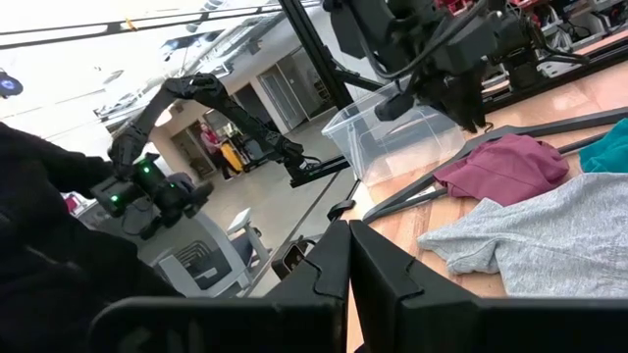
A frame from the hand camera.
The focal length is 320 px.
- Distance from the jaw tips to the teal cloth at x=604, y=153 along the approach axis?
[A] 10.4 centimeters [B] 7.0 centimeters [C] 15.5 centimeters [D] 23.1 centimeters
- D
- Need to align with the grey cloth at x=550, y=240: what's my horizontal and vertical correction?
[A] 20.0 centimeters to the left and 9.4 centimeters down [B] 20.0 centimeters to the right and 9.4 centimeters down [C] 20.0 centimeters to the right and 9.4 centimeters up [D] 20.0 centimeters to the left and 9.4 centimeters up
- B
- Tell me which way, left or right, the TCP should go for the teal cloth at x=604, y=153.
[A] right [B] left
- A
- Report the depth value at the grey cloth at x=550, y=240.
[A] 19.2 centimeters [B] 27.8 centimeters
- B
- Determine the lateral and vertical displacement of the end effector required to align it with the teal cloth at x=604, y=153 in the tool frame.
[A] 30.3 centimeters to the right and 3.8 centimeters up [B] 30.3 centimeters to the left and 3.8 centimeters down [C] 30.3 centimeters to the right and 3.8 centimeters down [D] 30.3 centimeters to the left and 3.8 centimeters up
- C
